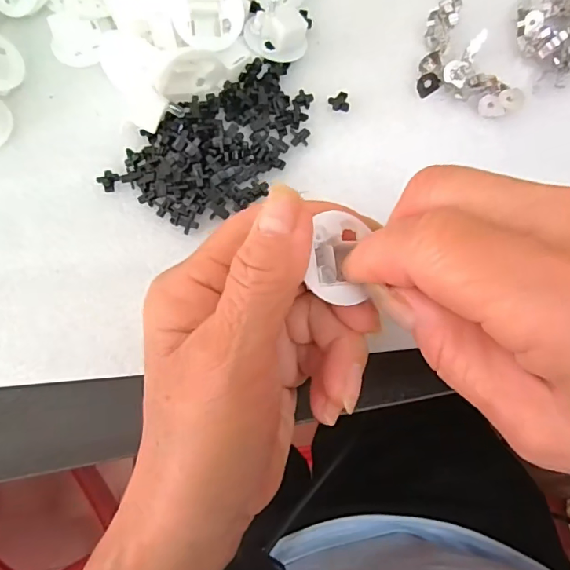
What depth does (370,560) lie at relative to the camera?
0.944 feet

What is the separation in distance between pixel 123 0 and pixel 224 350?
18.9 cm

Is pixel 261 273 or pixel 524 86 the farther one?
pixel 524 86

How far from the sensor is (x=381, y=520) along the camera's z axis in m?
0.34

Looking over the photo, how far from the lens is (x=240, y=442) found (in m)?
0.14

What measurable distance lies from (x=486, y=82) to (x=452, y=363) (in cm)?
16.7

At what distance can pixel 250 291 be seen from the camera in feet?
0.47

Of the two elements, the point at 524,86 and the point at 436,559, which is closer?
the point at 524,86

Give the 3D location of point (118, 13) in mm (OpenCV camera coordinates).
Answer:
(-80, -131, 233)

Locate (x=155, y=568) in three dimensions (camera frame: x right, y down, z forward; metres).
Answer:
(-0.040, 0.089, 0.148)

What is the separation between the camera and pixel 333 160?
23.5cm

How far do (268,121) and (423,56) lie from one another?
87mm

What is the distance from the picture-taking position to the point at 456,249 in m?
0.12

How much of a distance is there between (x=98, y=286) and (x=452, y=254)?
16.8 cm

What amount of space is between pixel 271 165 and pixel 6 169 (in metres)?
0.13

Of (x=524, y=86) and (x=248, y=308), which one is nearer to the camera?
(x=248, y=308)

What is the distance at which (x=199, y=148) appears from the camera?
0.753 ft

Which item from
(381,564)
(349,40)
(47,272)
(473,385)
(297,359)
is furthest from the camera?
(381,564)

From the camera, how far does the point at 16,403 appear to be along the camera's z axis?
218 millimetres

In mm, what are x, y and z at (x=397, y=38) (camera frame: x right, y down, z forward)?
(60, -129, 250)

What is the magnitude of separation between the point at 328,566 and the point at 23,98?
320 millimetres

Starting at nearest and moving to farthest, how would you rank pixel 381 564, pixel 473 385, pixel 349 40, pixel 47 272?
1. pixel 473 385
2. pixel 47 272
3. pixel 349 40
4. pixel 381 564

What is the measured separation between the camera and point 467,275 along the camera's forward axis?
0.11m
